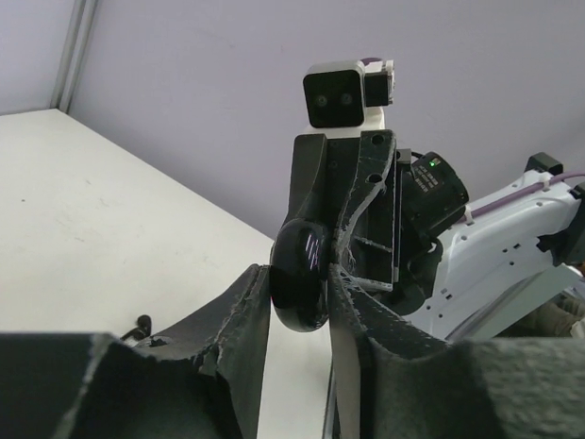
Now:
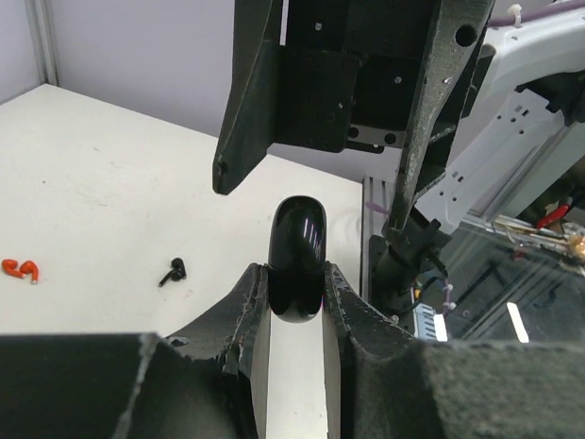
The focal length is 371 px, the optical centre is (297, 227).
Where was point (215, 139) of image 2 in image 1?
[213, 206]
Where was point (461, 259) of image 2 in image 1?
hidden
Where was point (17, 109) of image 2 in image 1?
[19, 123]
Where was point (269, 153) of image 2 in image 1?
[258, 230]
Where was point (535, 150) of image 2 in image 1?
[507, 285]
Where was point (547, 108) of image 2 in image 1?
[538, 246]
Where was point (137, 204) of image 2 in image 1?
[116, 247]
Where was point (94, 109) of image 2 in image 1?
[97, 145]
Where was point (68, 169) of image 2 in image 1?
[53, 194]
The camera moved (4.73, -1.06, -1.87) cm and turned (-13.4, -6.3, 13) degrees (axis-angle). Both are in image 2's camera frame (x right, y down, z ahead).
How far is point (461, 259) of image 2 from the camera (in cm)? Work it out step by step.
In image 1: hidden, so can't triangulate
Estimated depth ≈ 71.7 cm
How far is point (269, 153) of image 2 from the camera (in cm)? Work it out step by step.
In image 1: (258, 230)
Lens distortion: small
With the camera's turn undone = (258, 230) rotated by (13.4, 6.3, -13) degrees = (290, 147)
Parallax in x = 290 - 269 = 21 px
Pixels from centre = 290 - 297 = -7 px
Depth = (focal length · move right - pixels from centre · move ahead) / parallax = (371 · 4.73 - (-7) · (-1.87)) / 21 = (1754.83 - 13.09) / 21 = 1741.74 / 21 = 82.9 cm
